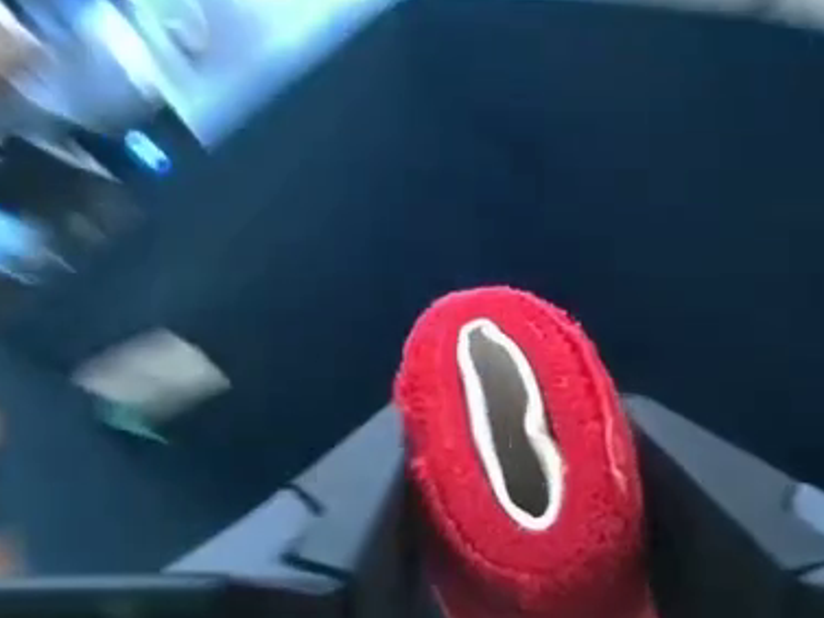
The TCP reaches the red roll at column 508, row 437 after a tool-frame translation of 0.6cm left, 1.2cm up and 2.0cm back.
